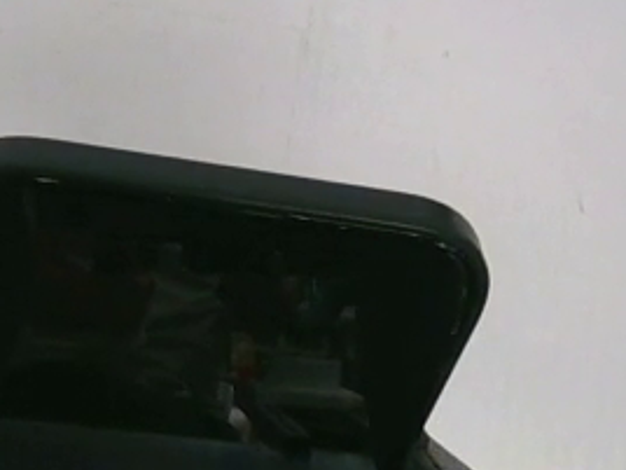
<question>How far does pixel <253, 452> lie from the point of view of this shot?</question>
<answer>It's about 13.5 centimeters away.</answer>
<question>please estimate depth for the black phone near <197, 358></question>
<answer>12.3 centimeters or so.</answer>
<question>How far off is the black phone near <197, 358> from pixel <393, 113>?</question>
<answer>Somewhere around 21.8 centimeters.</answer>
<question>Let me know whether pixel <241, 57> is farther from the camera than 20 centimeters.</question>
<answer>Yes</answer>
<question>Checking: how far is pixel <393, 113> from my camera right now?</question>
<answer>I'd say 32.9 centimeters.</answer>
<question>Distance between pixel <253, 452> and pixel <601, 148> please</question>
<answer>My estimate is 24.2 centimeters.</answer>
